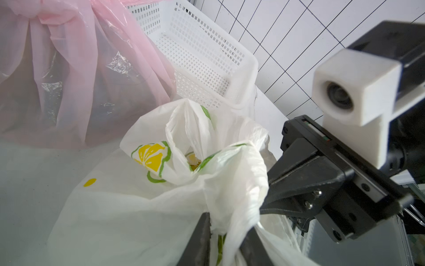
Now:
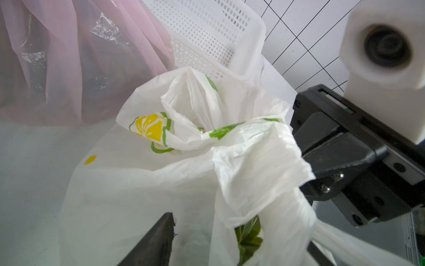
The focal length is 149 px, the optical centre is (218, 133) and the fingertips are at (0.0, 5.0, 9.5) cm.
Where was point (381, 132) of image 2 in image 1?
[351, 157]
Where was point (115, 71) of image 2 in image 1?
[122, 99]
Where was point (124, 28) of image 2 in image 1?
[135, 64]
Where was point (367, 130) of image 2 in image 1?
[339, 155]
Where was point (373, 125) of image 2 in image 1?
[344, 151]
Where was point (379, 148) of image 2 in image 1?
[348, 170]
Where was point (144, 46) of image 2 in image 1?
[152, 79]
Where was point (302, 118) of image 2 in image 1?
[289, 142]
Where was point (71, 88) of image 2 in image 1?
[80, 114]
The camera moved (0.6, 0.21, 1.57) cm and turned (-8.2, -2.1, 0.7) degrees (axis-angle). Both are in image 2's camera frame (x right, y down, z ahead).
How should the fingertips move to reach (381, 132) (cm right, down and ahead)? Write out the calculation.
Match in image 1: (351, 157)
Lens distortion: small, but non-square pixels can throw off triangulation
Estimated depth ≈ 10.1 cm
Right of the camera = (x - centre x) * depth / focal length = (381 - 218) * 10.1 / 149 = 11.0 cm
Down from the camera = (y - centre y) * depth / focal length = (132 - 133) * 10.1 / 149 = -0.1 cm
Offset = (right, down, depth) - fingertips = (11.0, -0.1, 10.1) - (0.0, 5.0, 9.5) = (11.0, -5.1, 0.6) cm
Would the fingertips close on that exact spot? no
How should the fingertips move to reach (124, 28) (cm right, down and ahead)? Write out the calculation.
Match in image 1: (135, 64)
Lens distortion: small
With the camera's turn undone = (135, 64) rotated by (8.2, 2.1, -0.7) degrees = (135, 39)
Parallax in x = 135 - 124 = 11 px
Pixels from centre = 135 - 218 = -83 px
Depth = (focal length * move right - pixels from centre * move ahead) / parallax = (149 * 0.6 - (-83) * 1.57) / 11 = (89.4 - (-130.31)) / 11 = 219.71 / 11 = 20.0 cm
Right of the camera ≈ -12.8 cm
Down from the camera ≈ -13.2 cm
Offset = (right, down, depth) - fingertips = (-12.8, -13.2, 20.0) - (0.0, 5.0, 9.5) = (-12.8, -18.2, 10.5) cm
Would the fingertips close on that exact spot? no
